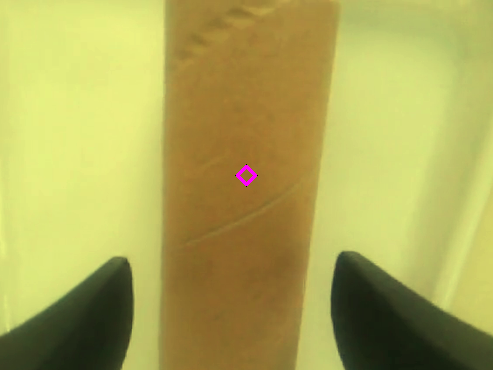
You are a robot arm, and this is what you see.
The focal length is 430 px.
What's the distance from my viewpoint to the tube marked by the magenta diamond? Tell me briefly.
Its depth is about 11.0 centimetres.
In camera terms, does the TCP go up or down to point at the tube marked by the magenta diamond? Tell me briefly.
Move up in the image.
